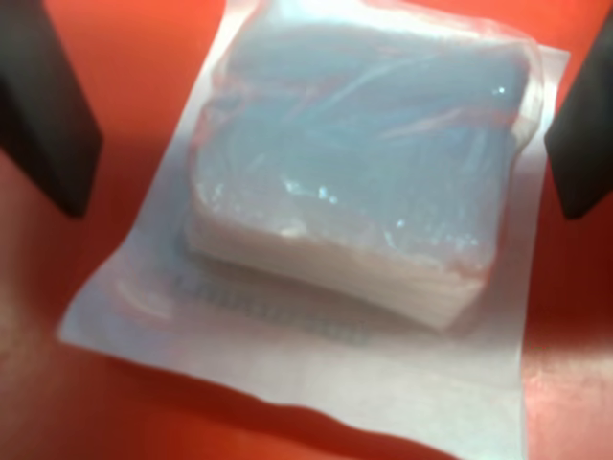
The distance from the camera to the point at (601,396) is 9.9 centimetres.
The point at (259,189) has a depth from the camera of 8.6 centimetres.
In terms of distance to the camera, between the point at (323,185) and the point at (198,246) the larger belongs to the point at (198,246).
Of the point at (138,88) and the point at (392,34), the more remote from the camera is the point at (138,88).
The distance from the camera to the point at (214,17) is 13.1 centimetres.
